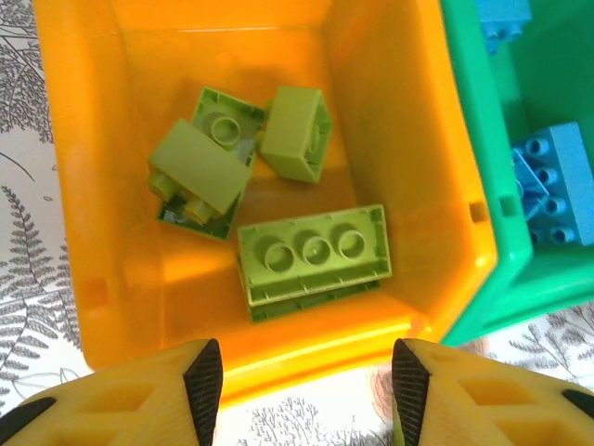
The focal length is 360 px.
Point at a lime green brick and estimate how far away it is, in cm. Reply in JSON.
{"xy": [298, 130], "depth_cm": 14.7}
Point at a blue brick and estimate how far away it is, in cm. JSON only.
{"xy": [555, 153], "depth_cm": 18.4}
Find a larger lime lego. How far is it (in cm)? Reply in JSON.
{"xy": [325, 253], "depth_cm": 15.4}
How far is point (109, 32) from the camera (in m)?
0.138
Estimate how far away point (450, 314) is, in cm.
13.6
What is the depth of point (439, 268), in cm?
13.2
